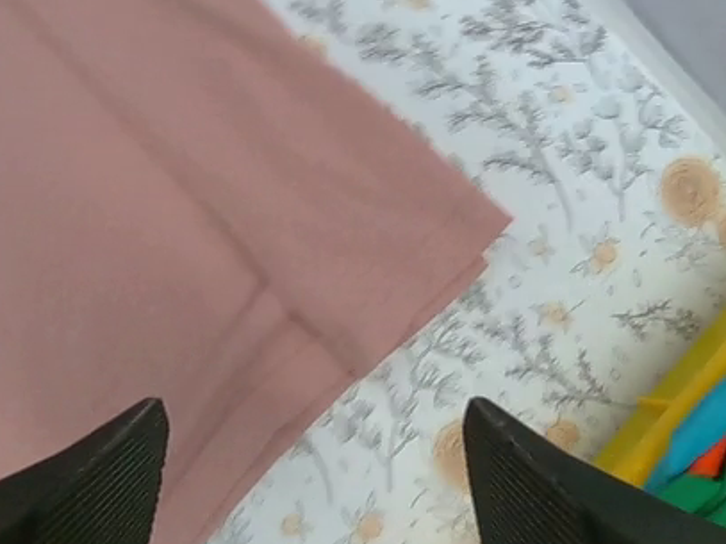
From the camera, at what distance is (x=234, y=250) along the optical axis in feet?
1.194

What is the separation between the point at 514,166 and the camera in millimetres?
400

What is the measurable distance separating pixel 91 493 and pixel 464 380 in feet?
0.992

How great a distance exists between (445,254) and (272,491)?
0.157 meters

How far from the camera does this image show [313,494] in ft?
1.181

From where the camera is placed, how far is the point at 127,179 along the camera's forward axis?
356 millimetres

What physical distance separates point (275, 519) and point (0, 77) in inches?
10.45

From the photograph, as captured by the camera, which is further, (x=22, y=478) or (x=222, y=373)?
(x=222, y=373)

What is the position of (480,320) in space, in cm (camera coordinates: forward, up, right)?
(38.7, -2.7, 6.4)

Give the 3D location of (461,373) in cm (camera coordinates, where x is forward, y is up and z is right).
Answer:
(38.2, -5.6, 5.3)

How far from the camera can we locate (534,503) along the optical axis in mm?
99

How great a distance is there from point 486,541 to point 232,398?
0.244m

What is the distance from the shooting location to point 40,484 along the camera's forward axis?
3.58 inches

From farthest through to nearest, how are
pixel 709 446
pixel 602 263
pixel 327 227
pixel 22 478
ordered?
pixel 602 263, pixel 327 227, pixel 709 446, pixel 22 478

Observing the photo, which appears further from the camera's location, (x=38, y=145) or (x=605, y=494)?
(x=38, y=145)

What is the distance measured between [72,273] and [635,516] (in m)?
0.318

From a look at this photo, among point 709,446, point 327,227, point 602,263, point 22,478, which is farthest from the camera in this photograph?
point 602,263

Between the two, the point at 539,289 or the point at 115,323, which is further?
the point at 539,289

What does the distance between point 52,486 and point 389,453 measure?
0.293 meters

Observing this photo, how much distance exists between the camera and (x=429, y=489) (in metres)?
0.372

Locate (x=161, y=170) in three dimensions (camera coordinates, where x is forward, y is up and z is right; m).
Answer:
(0.360, 0.052, -0.104)

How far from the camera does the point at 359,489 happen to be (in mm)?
365

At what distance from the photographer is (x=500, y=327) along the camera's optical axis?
389mm
